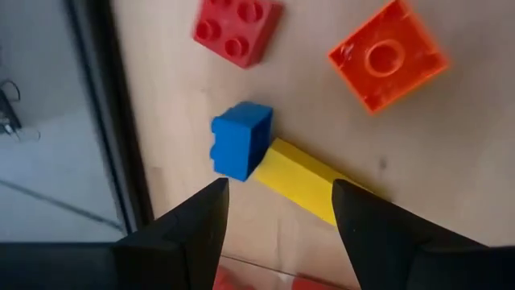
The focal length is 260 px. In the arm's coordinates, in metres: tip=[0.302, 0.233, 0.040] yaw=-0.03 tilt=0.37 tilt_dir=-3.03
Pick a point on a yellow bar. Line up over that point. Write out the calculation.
Yellow bar: at (306, 180)
Going straight down, the gripper lands at: (300, 163)
Offset right in the picture: about 0.004 m
Offset up in the picture: about -0.009 m
Picture right, in the arm's axes = (cos(yaw), sin(yaw)) = (cos(-0.03), sin(-0.03)) = (1.000, -0.030)
Picture up, in the arm's axes = (-sin(yaw), cos(yaw)) = (0.030, 1.000)
Move = offset right * picture right + offset up * picture up = 0.004 * (1.000, -0.030) + (-0.009) * (0.030, 1.000) = (0.004, -0.009) m
Goal = tip + move = (0.302, 0.233) + (0.004, -0.009) = (0.306, 0.224) m
Distance to move = sqrt(0.004^2 + (-0.009)^2) = 0.010 m
Already lined up (within 0.02 m)? 0.010 < 0.02, so yes
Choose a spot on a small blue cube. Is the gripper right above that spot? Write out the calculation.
Small blue cube: at (240, 151)
Going straight down, the gripper lands at: (300, 163)
Offset right in the picture: about -0.025 m
Offset up in the picture: about 0.010 m
Picture right, in the arm's axes = (cos(yaw), sin(yaw)) = (cos(-0.03), sin(-0.03)) = (1.000, -0.030)
Picture up, in the arm's axes = (-sin(yaw), cos(yaw)) = (0.030, 1.000)
Move = offset right * picture right + offset up * picture up = -0.025 * (1.000, -0.030) + 0.010 * (0.030, 1.000) = (-0.025, 0.011) m
Goal = tip + move = (0.302, 0.233) + (-0.025, 0.011) = (0.277, 0.244) m
Distance to move = sqrt((-0.025)^2 + 0.011^2) = 0.027 m
Lined up (within 0.02 m)? 0.027 >= 0.02, so no
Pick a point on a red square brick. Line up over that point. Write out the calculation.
Red square brick: at (237, 29)
Going straight down, the gripper lands at: (300, 163)
Offset right in the picture: about -0.030 m
Offset up in the picture: about 0.064 m
Picture right, in the arm's axes = (cos(yaw), sin(yaw)) = (cos(-0.03), sin(-0.03)) = (1.000, -0.030)
Picture up, in the arm's axes = (-sin(yaw), cos(yaw)) = (0.030, 1.000)
Move = offset right * picture right + offset up * picture up = -0.030 * (1.000, -0.030) + 0.064 * (0.030, 1.000) = (-0.028, 0.065) m
Goal = tip + move = (0.302, 0.233) + (-0.028, 0.065) = (0.274, 0.298) m
Distance to move = sqrt((-0.028)^2 + 0.065^2) = 0.071 m
Already lined up (within 0.02 m)? 0.071 >= 0.02, so no
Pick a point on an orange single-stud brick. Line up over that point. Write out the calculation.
Orange single-stud brick: at (389, 55)
Going straight down, the gripper lands at: (300, 163)
Offset right in the picture: about 0.032 m
Offset up in the picture: about 0.055 m
Picture right, in the arm's axes = (cos(yaw), sin(yaw)) = (cos(-0.03), sin(-0.03)) = (1.000, -0.030)
Picture up, in the arm's axes = (-sin(yaw), cos(yaw)) = (0.030, 1.000)
Move = offset right * picture right + offset up * picture up = 0.032 * (1.000, -0.030) + 0.055 * (0.030, 1.000) = (0.034, 0.054) m
Goal = tip + move = (0.302, 0.233) + (0.034, 0.054) = (0.336, 0.287) m
Distance to move = sqrt(0.034^2 + 0.054^2) = 0.064 m
Already lined up (within 0.02 m)? 0.064 >= 0.02, so no
